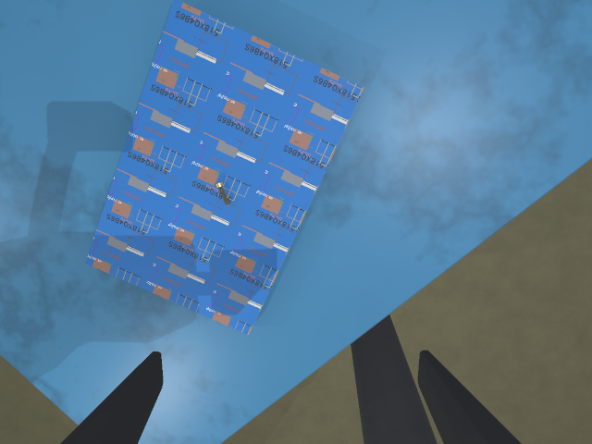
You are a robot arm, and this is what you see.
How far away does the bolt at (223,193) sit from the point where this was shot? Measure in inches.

13.3 inches from the camera.

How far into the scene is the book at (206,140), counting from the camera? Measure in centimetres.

33.3 centimetres or so.

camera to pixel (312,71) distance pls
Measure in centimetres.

The depth is 31.6 centimetres.

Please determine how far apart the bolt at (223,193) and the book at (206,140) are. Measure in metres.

It comes to 0.046 metres.

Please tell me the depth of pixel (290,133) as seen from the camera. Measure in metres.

Depth: 0.328 metres.

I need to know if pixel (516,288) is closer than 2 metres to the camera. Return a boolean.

true

